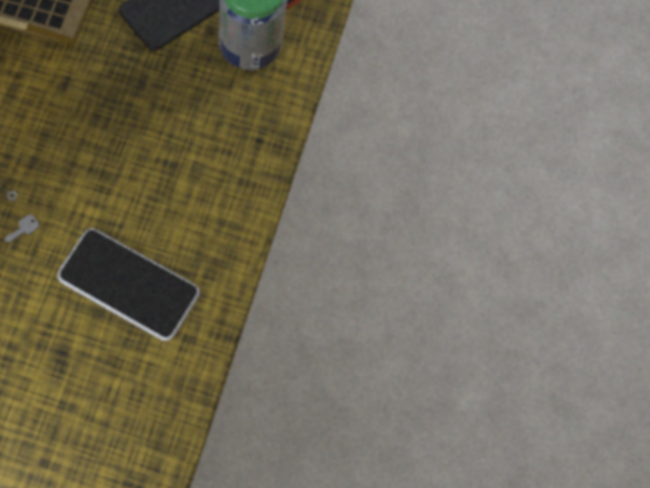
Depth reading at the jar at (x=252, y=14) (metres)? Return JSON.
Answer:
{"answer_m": 1.2}
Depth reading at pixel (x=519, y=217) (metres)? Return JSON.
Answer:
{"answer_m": 2.1}
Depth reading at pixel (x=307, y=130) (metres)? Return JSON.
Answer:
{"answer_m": 1.3}
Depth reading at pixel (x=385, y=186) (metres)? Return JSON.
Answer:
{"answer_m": 2.1}
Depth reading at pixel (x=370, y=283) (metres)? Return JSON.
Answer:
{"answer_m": 2.0}
